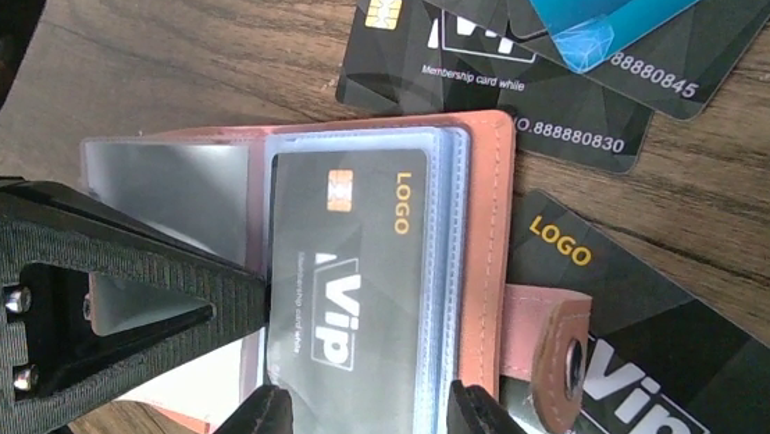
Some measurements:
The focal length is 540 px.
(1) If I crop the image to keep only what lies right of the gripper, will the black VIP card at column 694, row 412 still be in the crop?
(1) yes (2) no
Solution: 1
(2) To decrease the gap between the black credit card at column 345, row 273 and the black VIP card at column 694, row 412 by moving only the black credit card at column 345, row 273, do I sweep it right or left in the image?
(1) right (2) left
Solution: 1
